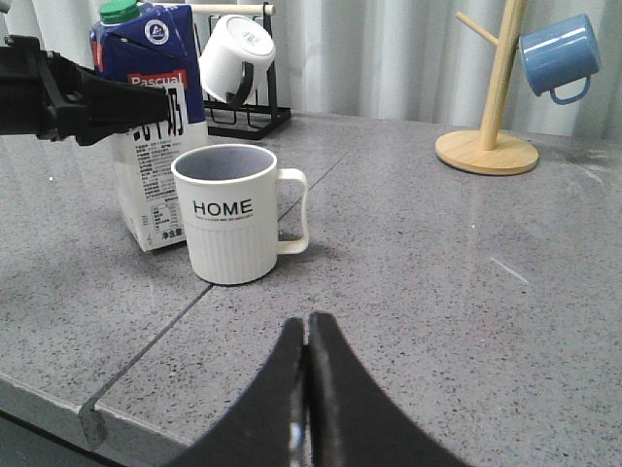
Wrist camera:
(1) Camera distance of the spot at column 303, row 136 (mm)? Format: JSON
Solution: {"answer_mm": 724}
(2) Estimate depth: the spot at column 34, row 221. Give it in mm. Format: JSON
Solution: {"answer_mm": 503}
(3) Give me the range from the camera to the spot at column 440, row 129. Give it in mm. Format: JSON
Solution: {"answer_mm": 731}
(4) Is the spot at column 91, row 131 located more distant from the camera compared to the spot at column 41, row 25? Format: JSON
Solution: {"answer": false}
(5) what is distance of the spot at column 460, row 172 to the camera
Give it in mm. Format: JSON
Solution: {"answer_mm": 590}
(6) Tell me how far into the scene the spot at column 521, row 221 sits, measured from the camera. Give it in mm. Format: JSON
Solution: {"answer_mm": 480}
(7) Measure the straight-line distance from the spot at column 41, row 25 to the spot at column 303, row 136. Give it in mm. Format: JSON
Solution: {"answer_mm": 678}
